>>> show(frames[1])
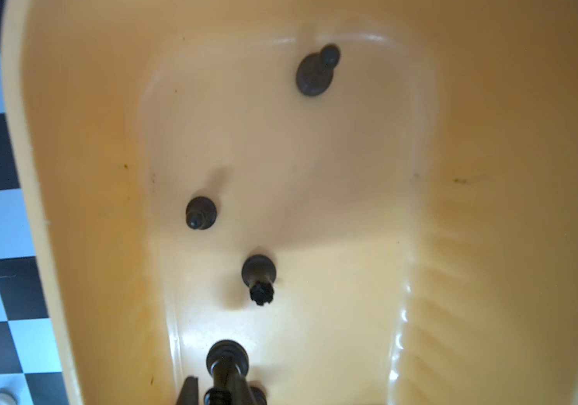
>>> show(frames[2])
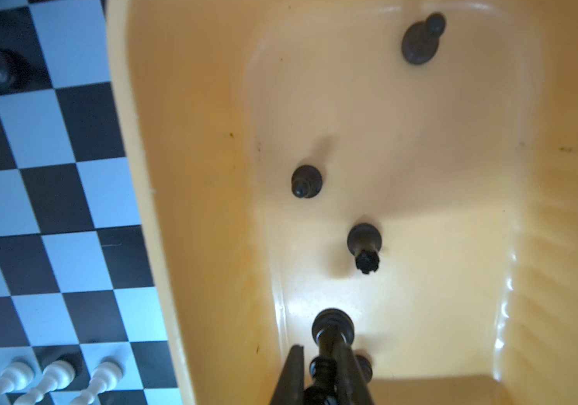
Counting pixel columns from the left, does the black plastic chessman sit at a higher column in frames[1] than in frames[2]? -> no
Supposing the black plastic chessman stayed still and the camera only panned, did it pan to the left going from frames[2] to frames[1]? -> no
